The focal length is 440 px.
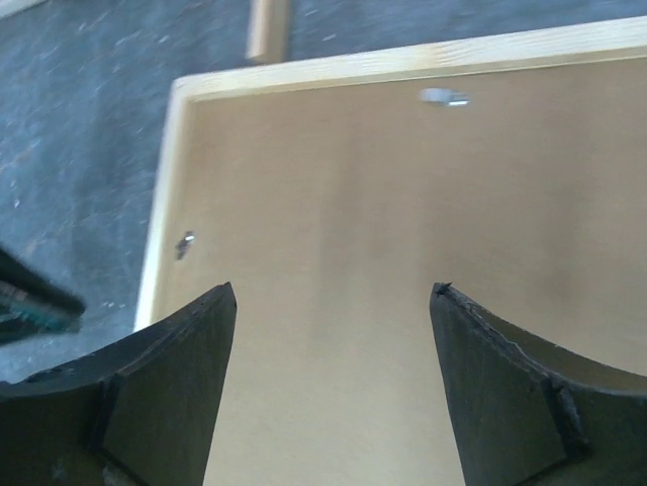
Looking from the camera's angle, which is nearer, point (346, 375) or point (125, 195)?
point (346, 375)

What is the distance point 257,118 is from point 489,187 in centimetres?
16.2

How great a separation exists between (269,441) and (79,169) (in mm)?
296

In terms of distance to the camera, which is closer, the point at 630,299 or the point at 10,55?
the point at 630,299

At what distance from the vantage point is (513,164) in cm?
21.9

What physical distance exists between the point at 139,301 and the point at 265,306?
3.88 inches

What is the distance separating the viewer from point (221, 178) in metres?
0.310

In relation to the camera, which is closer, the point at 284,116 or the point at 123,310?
the point at 284,116

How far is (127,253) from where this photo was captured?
35.4cm

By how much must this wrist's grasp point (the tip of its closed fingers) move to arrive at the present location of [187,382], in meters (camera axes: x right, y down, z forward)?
(-0.033, 0.014, -0.051)

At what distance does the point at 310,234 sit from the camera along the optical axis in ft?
0.893

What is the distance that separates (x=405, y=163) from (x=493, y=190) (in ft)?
0.168

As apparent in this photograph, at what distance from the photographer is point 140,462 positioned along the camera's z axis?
0.076 metres

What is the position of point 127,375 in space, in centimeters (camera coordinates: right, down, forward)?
(-3.3, 2.2, 7.5)

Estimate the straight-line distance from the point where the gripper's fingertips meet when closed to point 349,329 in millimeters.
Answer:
109

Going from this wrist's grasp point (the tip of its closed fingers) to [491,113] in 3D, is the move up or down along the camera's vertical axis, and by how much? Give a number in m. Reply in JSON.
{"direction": "up", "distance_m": 0.085}

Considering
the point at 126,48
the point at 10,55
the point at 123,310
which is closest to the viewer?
the point at 123,310

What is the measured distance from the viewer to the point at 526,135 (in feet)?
0.712

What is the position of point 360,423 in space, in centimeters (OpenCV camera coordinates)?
(2.1, 10.1, 24.3)

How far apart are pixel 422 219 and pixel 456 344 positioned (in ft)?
0.438

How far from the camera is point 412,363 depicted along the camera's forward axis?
232 millimetres

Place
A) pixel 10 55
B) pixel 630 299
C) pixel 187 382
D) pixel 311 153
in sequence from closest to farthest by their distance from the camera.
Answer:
pixel 187 382 < pixel 630 299 < pixel 311 153 < pixel 10 55

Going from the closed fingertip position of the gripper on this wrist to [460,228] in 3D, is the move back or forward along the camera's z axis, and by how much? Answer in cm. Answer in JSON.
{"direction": "forward", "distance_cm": 7.9}

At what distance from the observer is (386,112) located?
0.255 meters

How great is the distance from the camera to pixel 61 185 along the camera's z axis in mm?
410

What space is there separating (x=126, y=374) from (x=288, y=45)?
0.273 meters

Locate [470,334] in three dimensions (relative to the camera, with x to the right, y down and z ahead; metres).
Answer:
(0.035, 0.021, 0.101)
